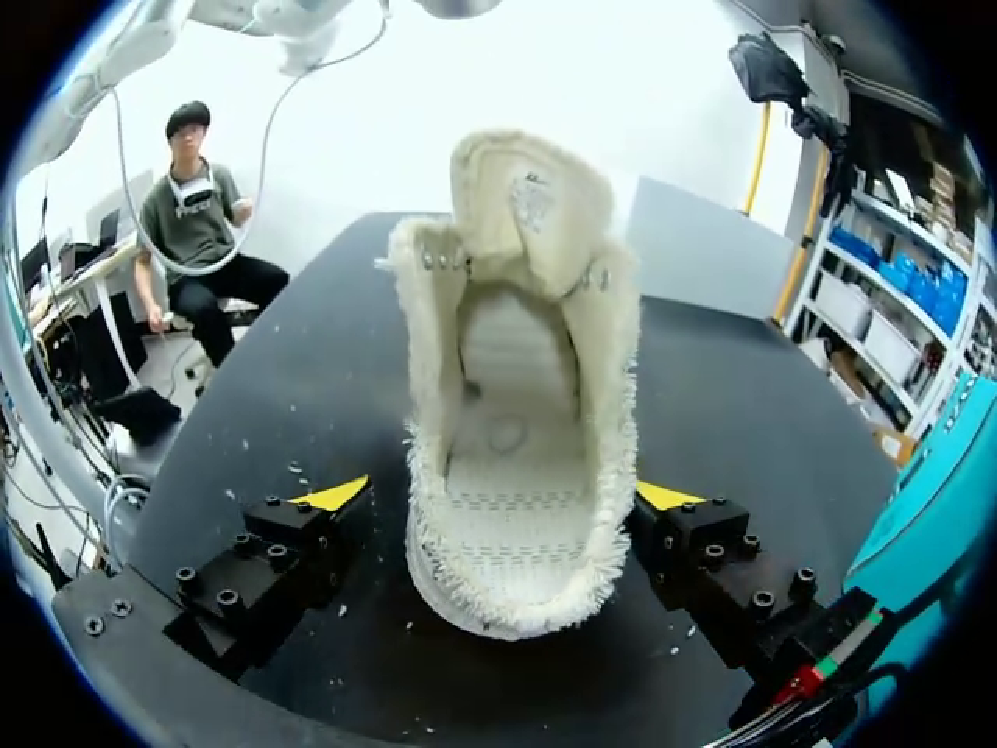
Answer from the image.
(1) How far should the jaws open to grab the shoe? Tell me briefly.
Solution: 7.5 cm
(2) Depth estimate for the shoe, please. Tell me briefly.
Solution: Roughly 14.2 cm.
